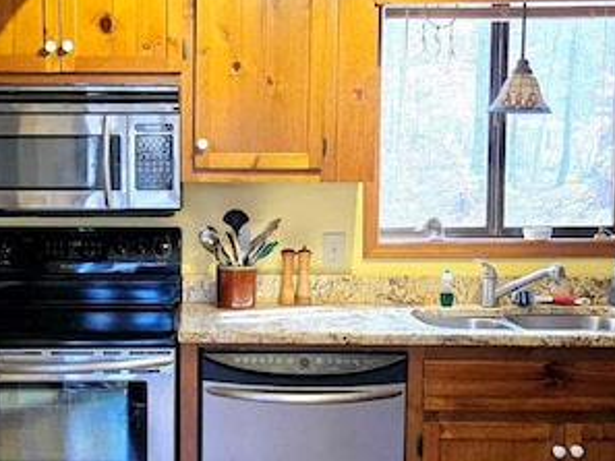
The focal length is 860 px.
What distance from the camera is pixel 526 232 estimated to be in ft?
11.0

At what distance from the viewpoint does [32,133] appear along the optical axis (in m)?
2.66

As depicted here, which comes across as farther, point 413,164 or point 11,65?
point 413,164

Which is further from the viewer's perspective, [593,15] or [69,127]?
[593,15]

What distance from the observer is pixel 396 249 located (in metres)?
3.21

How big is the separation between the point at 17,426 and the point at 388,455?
110 centimetres

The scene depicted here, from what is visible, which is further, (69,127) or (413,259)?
(413,259)

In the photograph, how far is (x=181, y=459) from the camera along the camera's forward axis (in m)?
2.53

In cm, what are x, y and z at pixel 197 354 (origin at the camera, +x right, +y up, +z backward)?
(-33, -37, -253)

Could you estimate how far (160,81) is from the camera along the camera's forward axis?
2.75 m

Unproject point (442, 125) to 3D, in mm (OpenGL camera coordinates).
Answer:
(489, 390, -3308)

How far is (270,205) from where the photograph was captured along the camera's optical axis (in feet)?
10.4

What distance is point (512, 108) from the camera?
3.13 meters

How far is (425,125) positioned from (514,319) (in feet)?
2.59

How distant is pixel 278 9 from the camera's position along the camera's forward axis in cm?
280

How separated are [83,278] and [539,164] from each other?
1.73 meters

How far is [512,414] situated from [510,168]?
1062 millimetres

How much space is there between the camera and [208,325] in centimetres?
260

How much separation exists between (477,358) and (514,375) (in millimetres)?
123

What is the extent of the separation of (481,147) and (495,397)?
1.07 meters

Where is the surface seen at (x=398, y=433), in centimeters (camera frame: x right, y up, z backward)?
(27, -60, -259)
